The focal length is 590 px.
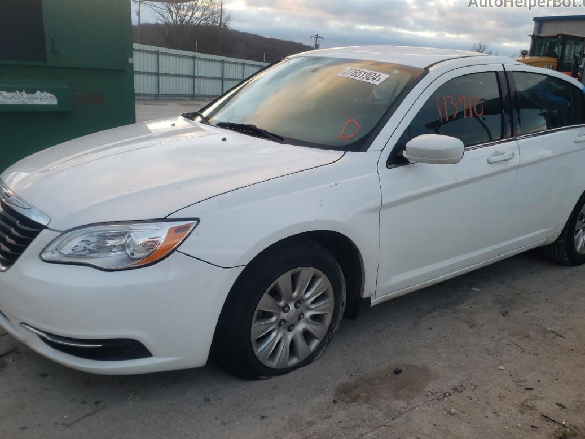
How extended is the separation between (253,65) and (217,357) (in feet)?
96.4

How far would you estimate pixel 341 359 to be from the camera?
10.7 feet

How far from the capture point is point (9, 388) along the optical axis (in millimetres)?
2832

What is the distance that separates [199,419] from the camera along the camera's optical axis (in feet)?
8.81

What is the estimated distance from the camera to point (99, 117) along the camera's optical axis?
7.22 m

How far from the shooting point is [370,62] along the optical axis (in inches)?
149

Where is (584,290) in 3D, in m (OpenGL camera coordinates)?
(2.23, -0.54, -4.49)

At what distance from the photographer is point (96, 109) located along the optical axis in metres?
7.18

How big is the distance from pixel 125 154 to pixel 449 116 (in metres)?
1.92

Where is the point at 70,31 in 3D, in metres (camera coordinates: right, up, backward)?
(-2.57, 2.18, -6.82)

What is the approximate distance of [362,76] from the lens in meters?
3.64

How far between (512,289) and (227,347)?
258 cm

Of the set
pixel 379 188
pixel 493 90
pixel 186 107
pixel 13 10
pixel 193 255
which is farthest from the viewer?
pixel 186 107

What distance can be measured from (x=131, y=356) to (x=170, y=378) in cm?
49

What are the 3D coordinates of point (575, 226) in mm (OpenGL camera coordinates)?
(2262, -57, -4693)

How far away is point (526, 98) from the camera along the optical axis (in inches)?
162

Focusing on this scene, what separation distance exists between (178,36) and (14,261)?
119ft

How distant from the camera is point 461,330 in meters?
3.71

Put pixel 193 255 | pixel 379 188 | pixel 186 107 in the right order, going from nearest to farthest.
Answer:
pixel 193 255
pixel 379 188
pixel 186 107

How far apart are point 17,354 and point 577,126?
414cm

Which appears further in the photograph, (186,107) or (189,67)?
(189,67)

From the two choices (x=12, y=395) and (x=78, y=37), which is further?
(x=78, y=37)

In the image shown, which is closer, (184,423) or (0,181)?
(184,423)
